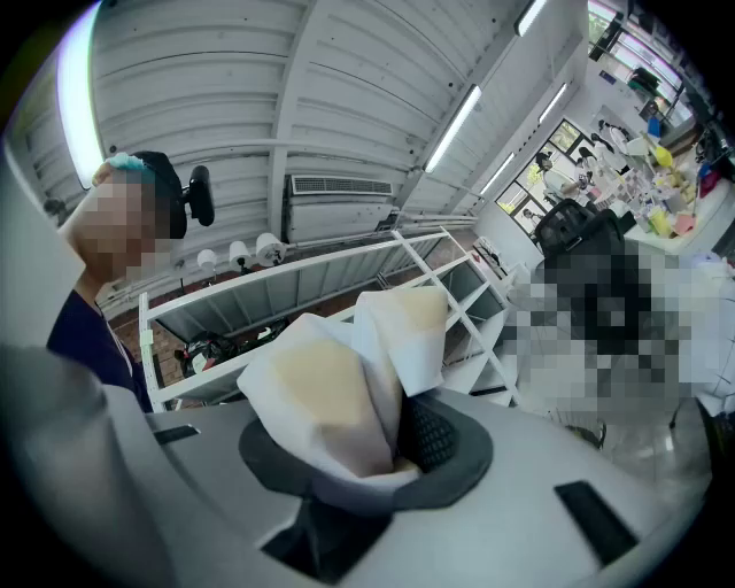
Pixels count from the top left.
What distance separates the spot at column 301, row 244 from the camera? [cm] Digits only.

170.1

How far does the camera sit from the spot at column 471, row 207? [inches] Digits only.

168.4

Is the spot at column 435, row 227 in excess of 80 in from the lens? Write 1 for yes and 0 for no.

1

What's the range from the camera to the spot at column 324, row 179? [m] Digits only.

1.396

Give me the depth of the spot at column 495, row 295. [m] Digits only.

1.888

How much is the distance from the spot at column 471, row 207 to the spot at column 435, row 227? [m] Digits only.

2.276

